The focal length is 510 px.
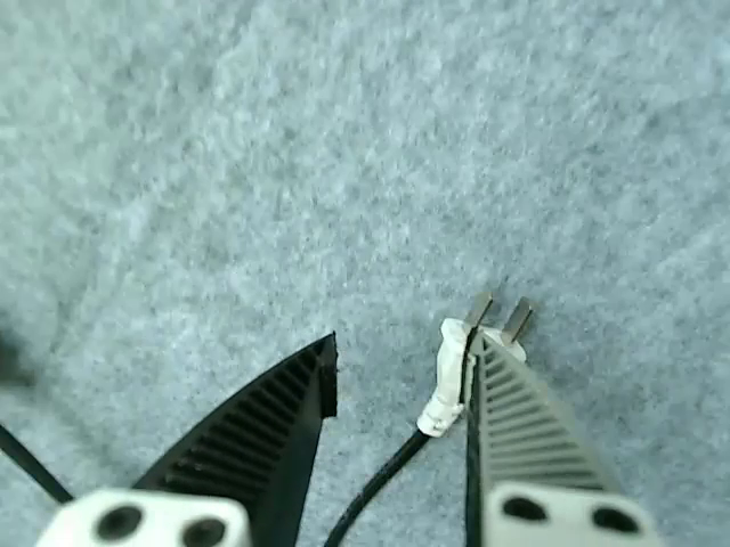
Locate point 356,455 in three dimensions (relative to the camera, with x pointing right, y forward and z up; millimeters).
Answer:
(-3, 179, -64)

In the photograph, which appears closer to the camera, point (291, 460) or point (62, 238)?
point (291, 460)

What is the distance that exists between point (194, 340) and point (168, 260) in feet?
0.089

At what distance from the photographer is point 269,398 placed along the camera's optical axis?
4.00 inches

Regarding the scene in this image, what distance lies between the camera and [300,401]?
4.12 inches

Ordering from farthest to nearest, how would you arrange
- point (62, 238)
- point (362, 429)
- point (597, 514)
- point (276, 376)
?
point (362, 429)
point (62, 238)
point (276, 376)
point (597, 514)

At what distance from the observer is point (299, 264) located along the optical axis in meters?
0.149

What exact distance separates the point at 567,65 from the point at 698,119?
37 millimetres

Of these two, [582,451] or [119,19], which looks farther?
[119,19]

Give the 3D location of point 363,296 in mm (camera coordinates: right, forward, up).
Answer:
(-1, 153, -7)

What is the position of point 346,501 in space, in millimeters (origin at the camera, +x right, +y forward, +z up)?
(-7, 189, -84)

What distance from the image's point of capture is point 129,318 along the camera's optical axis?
15.5 centimetres

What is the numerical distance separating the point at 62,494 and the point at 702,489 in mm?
231

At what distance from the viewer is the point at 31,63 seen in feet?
0.411

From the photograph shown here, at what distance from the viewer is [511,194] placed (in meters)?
0.140

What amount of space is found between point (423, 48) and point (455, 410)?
10.8 centimetres

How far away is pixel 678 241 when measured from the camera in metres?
0.145

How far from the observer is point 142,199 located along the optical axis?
0.459 ft

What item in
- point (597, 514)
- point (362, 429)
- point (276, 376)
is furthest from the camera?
point (362, 429)

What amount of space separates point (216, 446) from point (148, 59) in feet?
0.304

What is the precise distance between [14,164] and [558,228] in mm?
147

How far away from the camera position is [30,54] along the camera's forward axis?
125mm

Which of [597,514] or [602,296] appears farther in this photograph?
[602,296]
